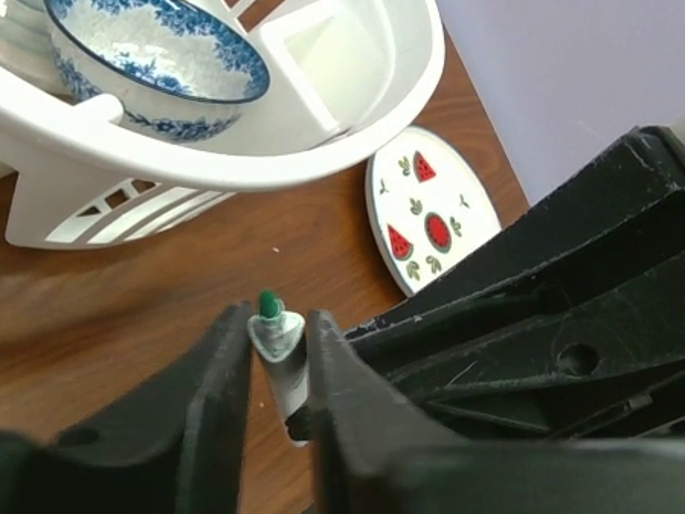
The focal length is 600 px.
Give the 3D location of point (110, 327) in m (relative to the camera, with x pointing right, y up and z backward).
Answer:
(-0.129, -0.039, -0.326)

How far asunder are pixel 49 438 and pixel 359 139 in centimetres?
20.8

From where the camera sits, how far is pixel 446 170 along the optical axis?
2.048 feet

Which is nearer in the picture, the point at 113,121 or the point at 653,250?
the point at 653,250

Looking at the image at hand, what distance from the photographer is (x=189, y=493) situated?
0.07 metres

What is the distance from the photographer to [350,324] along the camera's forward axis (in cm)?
46.3

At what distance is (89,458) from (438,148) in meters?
0.59

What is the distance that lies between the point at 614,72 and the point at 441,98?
220mm

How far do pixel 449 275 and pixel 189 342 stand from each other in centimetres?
22.6

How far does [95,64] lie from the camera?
0.25 metres

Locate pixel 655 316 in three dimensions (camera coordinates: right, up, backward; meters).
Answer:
(0.075, -0.014, -0.147)

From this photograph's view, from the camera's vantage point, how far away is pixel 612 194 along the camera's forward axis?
0.526 ft

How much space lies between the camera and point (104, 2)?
1.035ft

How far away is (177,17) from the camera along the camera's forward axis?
34.1 cm

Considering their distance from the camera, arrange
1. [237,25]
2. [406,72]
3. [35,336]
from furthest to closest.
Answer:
[237,25]
[406,72]
[35,336]

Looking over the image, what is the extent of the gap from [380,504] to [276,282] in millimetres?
383

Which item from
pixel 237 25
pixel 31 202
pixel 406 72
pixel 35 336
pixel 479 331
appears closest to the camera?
pixel 479 331

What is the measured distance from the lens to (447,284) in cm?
17.6

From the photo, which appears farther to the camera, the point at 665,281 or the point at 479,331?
the point at 479,331

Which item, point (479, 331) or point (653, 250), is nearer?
point (653, 250)

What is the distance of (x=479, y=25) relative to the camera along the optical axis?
81.3 centimetres

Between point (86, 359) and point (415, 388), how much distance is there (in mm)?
216

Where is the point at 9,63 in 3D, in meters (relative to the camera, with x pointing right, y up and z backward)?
(-0.169, 0.098, -0.286)
